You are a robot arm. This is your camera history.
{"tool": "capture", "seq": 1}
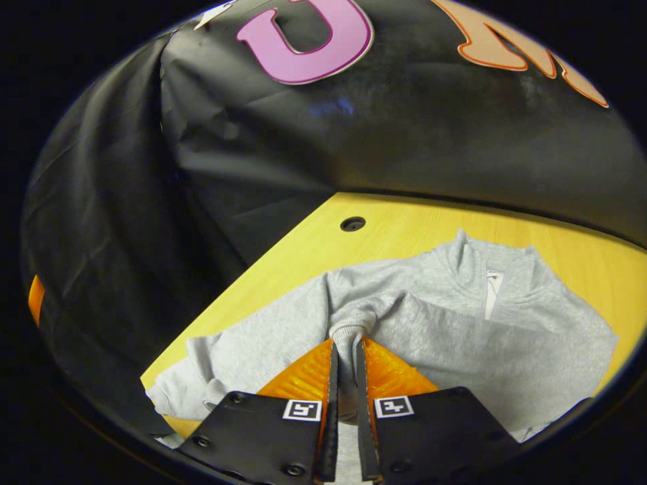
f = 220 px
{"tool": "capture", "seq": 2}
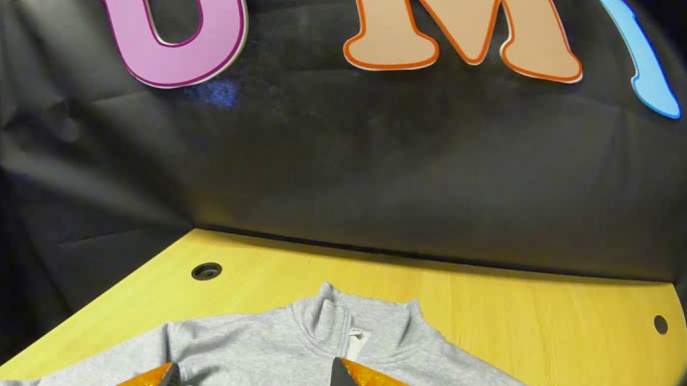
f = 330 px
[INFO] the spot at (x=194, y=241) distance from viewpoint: 593 mm.
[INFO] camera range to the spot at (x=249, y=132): 475 mm.
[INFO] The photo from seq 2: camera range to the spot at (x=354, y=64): 406 mm.
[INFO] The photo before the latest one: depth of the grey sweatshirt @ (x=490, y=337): 151 mm.
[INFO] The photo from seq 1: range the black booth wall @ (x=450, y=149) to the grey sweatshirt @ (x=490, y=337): 343 mm.
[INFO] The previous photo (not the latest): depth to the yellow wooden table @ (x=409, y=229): 383 mm.
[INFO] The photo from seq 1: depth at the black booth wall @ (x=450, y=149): 304 mm.
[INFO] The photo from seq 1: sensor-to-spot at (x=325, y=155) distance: 445 mm.
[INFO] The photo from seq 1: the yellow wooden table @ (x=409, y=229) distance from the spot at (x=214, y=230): 610 mm.
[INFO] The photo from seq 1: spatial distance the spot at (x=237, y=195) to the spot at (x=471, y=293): 596 mm.
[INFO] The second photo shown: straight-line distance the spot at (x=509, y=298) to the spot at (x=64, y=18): 897 mm.
